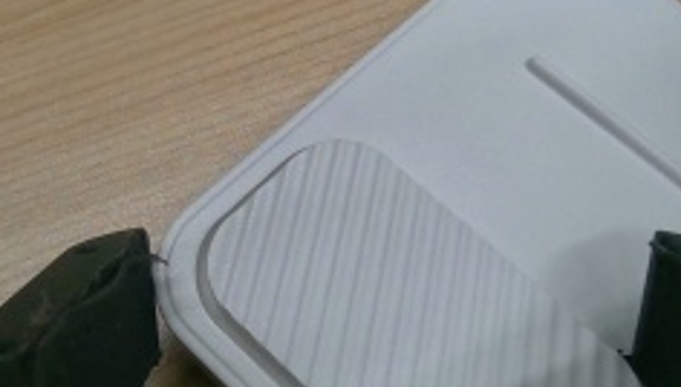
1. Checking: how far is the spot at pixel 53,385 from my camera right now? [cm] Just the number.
6.1
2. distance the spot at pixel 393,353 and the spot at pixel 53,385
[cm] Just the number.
4.4
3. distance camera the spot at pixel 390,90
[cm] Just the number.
12.0
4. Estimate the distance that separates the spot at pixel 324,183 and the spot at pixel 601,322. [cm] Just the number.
5.0
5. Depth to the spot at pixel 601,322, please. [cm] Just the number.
9.8
